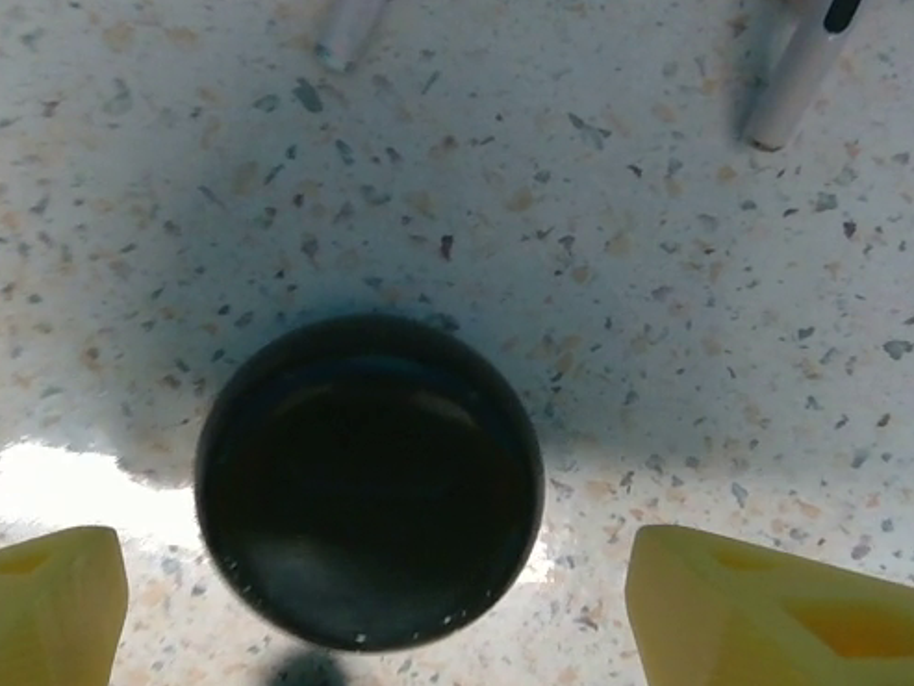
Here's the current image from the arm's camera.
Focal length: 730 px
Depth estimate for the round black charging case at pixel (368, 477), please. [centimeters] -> 9.9
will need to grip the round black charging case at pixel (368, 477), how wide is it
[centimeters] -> 4.9
